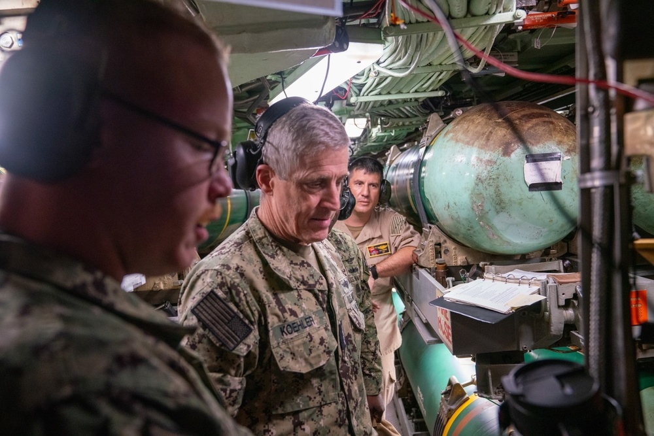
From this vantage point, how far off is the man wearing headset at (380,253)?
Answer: approximately 2182 mm
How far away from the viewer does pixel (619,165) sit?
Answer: approximately 540 mm
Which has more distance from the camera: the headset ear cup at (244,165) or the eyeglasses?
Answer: the headset ear cup
